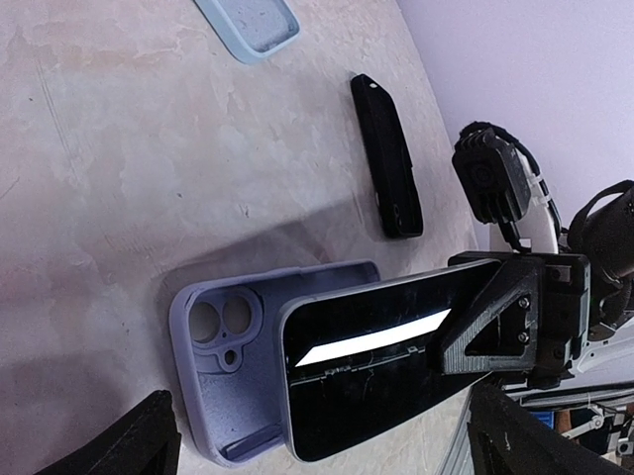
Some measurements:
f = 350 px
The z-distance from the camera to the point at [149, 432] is 3.0 in.
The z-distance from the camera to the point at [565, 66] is 19.8 in.
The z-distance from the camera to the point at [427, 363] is 6.1 in.
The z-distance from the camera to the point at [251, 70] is 7.2 in.
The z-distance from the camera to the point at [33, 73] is 3.3 in.
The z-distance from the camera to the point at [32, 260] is 3.2 in.
